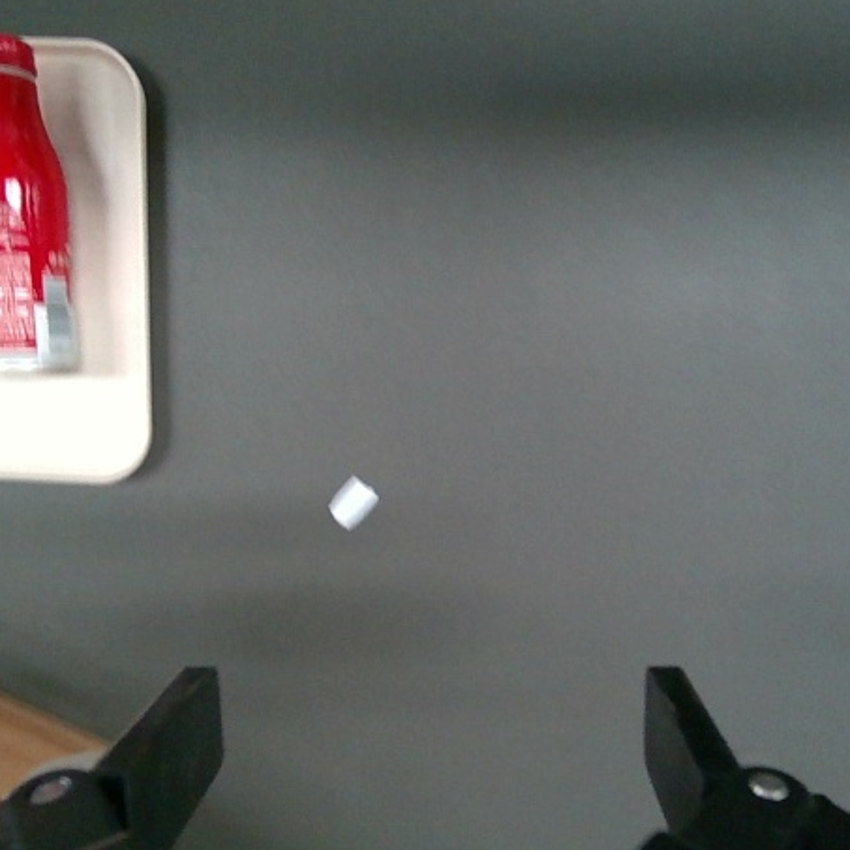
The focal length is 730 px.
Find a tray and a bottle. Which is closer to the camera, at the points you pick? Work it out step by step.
Tray: pixel (87, 413), depth ≈ 46.5 cm
Bottle: pixel (17, 205), depth ≈ 40.9 cm
Comparison: 40.9 < 46.5
Answer: bottle
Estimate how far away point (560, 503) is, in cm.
46.6
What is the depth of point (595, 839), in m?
0.489
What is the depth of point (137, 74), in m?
0.445
